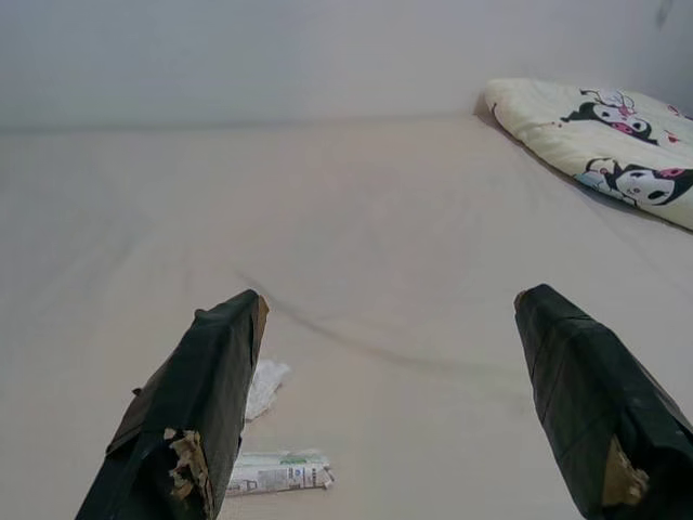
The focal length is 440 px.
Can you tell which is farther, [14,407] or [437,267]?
[437,267]

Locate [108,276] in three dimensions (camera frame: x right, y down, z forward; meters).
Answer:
(-0.301, 0.030, 0.550)

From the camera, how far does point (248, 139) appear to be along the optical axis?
863 mm

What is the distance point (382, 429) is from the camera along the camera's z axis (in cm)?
41.4

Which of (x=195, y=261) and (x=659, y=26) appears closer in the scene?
(x=195, y=261)

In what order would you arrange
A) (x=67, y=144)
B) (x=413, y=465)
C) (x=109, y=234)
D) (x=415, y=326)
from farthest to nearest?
(x=67, y=144) > (x=109, y=234) > (x=415, y=326) > (x=413, y=465)

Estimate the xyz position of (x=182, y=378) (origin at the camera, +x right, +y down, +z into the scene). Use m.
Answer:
(-0.026, 0.020, 0.070)

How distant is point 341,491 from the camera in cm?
36.9

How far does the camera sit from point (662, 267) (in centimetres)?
62.4

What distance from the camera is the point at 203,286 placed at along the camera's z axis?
0.547 meters

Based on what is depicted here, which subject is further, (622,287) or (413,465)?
(622,287)

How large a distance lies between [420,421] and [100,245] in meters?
0.478

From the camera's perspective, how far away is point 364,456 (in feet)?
1.288

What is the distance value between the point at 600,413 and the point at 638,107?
120.4cm

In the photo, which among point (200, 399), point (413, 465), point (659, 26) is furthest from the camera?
point (659, 26)

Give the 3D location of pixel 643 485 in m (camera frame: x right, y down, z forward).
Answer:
(0.042, 0.033, 0.061)

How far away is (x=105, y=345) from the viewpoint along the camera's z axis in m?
0.474

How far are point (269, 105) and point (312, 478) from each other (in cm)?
75.5

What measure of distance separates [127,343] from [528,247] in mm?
551

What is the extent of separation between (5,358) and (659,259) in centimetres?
85.0

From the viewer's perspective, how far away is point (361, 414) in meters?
0.425

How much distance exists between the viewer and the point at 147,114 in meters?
0.871

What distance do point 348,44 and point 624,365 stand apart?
36.54 inches
